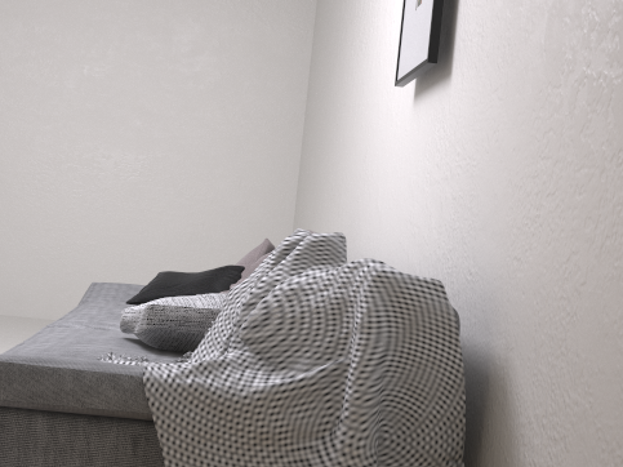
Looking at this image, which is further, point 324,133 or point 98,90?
point 98,90

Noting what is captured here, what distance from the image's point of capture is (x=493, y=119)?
270 centimetres

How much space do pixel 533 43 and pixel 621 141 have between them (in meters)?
0.63

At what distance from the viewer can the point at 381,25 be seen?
4849 mm

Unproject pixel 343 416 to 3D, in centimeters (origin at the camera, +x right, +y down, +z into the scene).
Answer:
(6, 37, 232)

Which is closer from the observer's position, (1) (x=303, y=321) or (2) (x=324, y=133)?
(1) (x=303, y=321)

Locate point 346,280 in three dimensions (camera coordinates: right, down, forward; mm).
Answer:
(75, 102, 2483)

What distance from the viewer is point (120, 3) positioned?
852 cm

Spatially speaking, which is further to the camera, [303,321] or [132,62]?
[132,62]

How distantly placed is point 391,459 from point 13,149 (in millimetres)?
6590

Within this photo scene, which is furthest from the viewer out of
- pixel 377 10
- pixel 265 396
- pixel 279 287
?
pixel 377 10

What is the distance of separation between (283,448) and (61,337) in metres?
1.14

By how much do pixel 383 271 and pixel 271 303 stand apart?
263mm

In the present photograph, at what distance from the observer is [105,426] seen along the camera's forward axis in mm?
2387

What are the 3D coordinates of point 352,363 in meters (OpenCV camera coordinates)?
(0.08, 0.26, 2.35)

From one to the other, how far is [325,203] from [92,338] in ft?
10.6

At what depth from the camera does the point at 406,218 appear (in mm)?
3731

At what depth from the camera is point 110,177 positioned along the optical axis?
8.53 meters

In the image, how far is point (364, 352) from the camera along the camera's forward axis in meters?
2.34

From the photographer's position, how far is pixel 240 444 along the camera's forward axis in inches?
92.8

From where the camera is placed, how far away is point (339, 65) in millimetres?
6412

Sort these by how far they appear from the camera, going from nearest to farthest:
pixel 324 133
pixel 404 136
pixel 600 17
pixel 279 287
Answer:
pixel 600 17 < pixel 279 287 < pixel 404 136 < pixel 324 133

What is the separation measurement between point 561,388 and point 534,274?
299 mm
